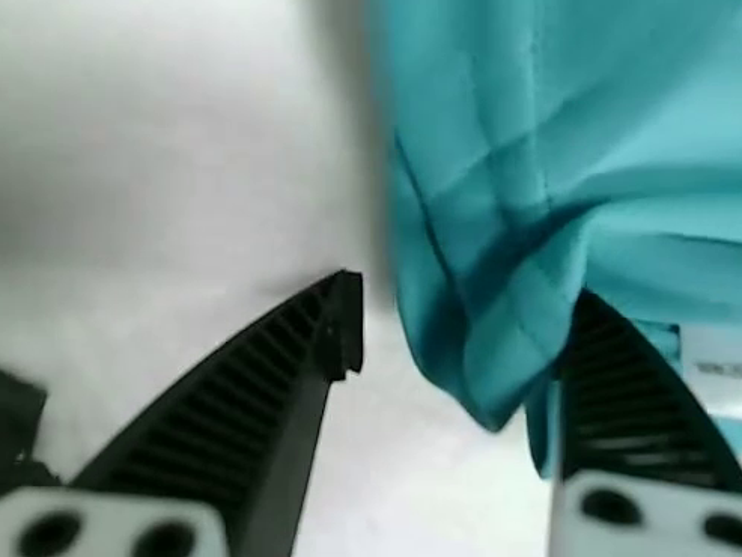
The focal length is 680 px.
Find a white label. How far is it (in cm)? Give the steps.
Pixel: (726, 371)
Opposite edges: (726, 327), (726, 417)
Size in pixels = 417 − 327 = 90 px
Real size ≈ 1.8 cm
Distance = focal length × real size / size in pixels = 680 × 1.8 / 90 = 13.6 cm
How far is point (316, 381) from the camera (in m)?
0.11
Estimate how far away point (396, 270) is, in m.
0.12
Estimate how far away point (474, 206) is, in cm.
12.2
